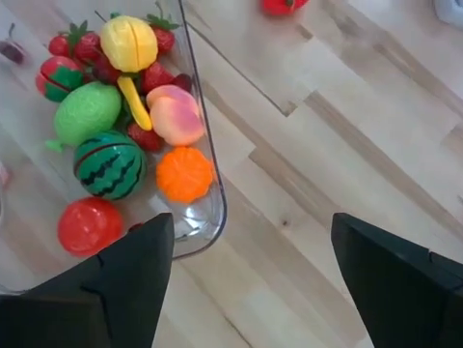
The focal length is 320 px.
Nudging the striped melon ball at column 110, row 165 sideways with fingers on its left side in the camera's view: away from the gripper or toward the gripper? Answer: Toward the gripper
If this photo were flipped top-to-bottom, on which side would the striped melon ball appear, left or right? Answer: Left
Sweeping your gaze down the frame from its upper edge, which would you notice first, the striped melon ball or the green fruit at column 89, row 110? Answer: The green fruit
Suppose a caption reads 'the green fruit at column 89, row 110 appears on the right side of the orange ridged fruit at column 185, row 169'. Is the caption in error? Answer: Yes
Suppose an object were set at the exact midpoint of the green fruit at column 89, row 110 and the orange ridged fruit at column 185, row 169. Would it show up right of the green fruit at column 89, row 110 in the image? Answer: Yes
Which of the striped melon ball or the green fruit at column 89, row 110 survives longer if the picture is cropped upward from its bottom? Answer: The green fruit
